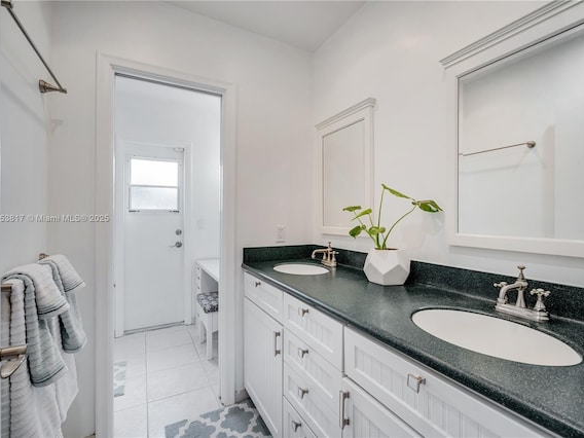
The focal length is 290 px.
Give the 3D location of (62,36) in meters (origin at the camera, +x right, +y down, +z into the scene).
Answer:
(-1.17, -0.94, 1.55)

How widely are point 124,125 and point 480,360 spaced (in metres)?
3.30

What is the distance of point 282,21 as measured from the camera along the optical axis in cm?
190

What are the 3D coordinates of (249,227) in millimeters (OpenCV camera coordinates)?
(-284, 60, 1982)

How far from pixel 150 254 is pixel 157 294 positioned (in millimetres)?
431

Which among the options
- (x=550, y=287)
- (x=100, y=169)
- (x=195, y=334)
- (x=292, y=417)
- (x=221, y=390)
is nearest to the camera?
(x=550, y=287)

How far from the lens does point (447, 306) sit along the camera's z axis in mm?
1019

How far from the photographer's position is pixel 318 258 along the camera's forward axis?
2.11 metres

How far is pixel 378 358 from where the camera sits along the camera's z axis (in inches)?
32.3

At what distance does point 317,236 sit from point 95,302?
1.40m

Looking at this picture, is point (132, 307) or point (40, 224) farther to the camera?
point (132, 307)

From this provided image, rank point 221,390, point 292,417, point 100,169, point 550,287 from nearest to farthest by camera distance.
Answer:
point 550,287 → point 292,417 → point 100,169 → point 221,390

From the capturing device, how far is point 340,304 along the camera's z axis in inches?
41.1

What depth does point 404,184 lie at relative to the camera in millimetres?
1460

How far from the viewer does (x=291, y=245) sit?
2138 mm

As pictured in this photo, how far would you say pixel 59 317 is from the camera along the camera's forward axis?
117 cm

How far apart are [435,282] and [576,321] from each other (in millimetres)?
489

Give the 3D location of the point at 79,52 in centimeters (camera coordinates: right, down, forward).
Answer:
(-111, -87, 158)

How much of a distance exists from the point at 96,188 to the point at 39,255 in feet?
1.35

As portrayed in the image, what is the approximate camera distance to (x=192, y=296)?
3214mm

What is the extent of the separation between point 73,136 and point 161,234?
5.71ft

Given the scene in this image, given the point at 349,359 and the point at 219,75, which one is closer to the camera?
the point at 349,359

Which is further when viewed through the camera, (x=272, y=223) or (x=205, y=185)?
(x=205, y=185)
